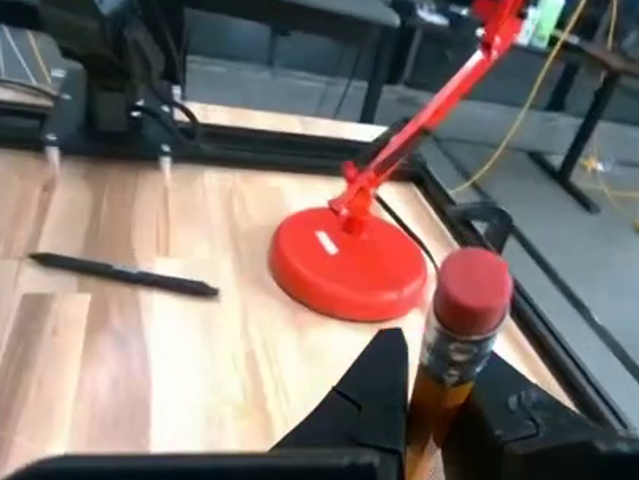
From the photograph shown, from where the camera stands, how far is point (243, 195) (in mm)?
566

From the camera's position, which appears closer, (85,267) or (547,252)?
(85,267)

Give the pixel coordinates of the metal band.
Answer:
(448, 358)

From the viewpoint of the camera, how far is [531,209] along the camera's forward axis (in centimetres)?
280.4

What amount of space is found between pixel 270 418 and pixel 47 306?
180 mm

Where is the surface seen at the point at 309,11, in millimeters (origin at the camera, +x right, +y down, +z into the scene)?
(-13, -363, 840)

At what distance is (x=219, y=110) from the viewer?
72.0 centimetres

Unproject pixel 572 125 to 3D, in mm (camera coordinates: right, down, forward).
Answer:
(2080, -942, 4085)

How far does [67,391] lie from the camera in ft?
1.079

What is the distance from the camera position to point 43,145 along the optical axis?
0.537m

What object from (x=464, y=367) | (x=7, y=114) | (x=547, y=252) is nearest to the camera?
(x=464, y=367)

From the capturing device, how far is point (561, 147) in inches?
147.81

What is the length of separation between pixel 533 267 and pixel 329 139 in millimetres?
1919

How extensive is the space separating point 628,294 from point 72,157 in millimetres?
2450

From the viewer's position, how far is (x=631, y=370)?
1830 mm

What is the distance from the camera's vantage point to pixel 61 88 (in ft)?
2.074

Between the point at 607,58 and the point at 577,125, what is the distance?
184.3 cm

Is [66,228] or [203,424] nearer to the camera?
[203,424]

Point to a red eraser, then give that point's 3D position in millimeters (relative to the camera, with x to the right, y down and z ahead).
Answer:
[474,289], at (19, 6, 61)
